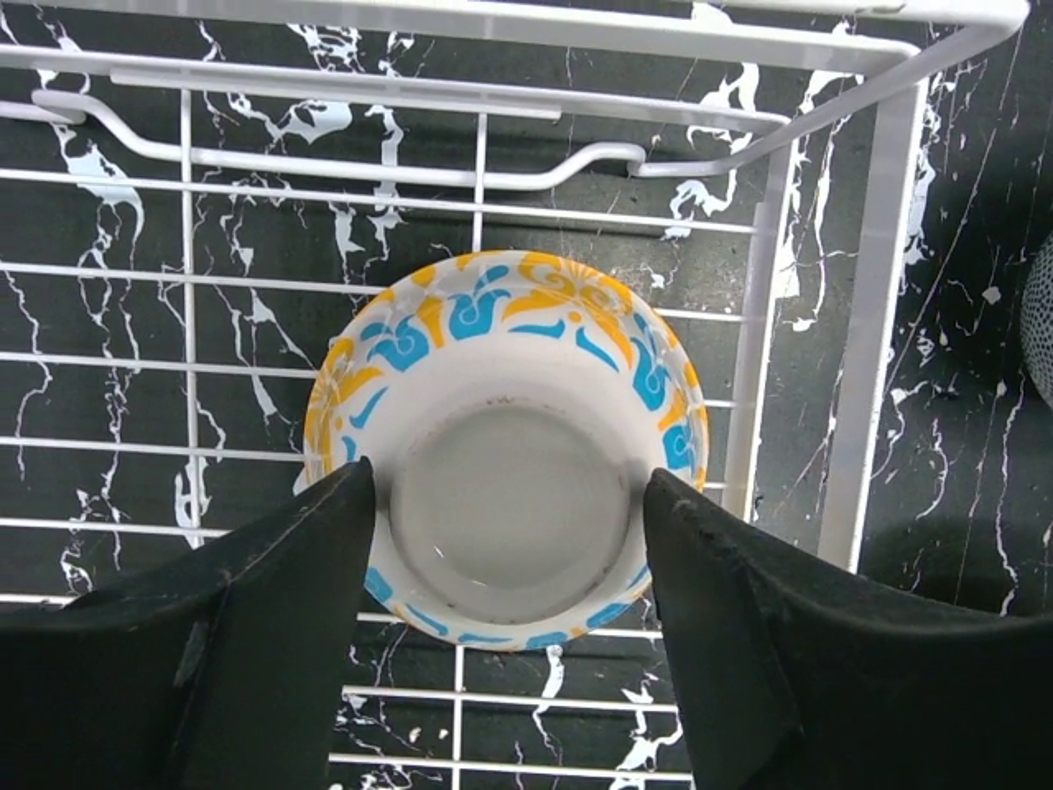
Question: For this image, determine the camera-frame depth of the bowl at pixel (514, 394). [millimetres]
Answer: 131 millimetres.

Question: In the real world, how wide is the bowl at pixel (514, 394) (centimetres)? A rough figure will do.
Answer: 8 centimetres.

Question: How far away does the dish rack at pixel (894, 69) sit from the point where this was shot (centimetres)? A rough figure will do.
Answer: 12 centimetres.

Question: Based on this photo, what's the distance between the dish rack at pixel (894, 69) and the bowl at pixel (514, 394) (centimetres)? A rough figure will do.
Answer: 9 centimetres.

